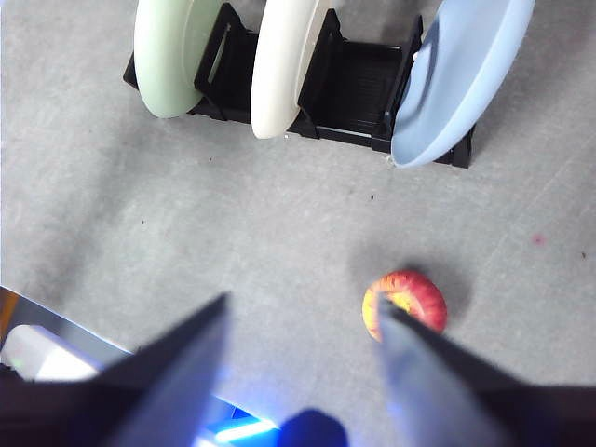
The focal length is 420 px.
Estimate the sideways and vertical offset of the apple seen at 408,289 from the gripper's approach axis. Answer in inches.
right: 3.4in, down: 4.3in
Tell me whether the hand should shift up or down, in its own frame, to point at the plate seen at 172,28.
up
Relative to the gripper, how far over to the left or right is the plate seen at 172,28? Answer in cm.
left: 12.5cm
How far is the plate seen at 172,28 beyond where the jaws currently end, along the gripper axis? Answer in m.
0.325m
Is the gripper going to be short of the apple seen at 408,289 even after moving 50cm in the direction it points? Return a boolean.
false
